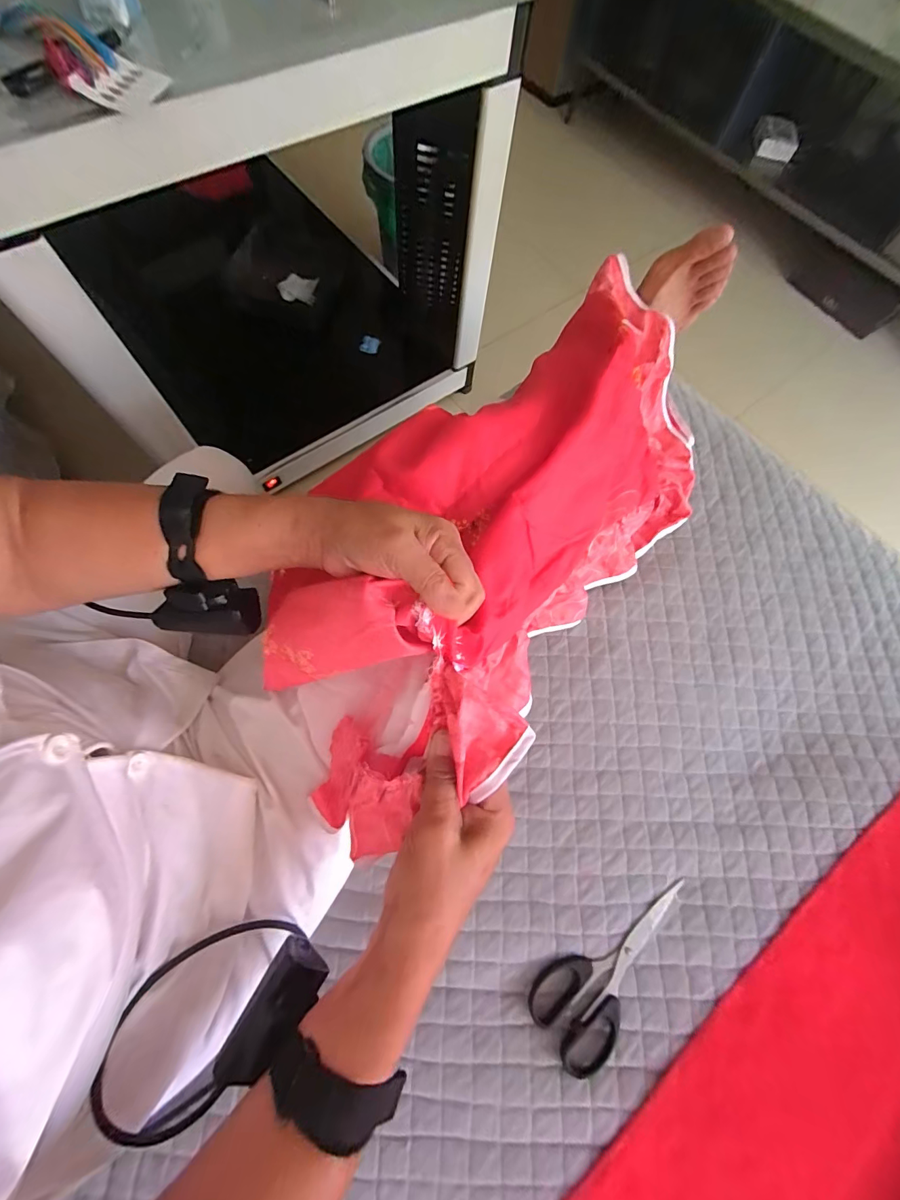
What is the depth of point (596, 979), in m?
0.35
